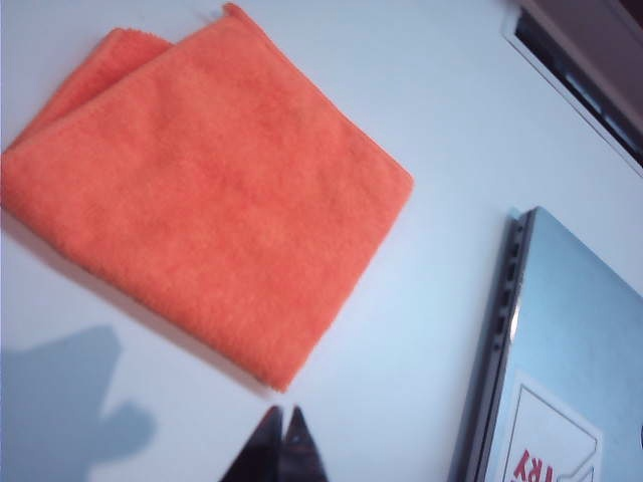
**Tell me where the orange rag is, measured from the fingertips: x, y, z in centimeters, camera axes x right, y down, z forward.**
(-5.8, -7.2, 12.3)

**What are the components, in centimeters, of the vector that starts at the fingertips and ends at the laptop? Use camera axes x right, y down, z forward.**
(15.2, 7.2, 19.4)

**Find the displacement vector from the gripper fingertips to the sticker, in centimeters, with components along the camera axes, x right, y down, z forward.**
(14.6, 8.6, 18.6)

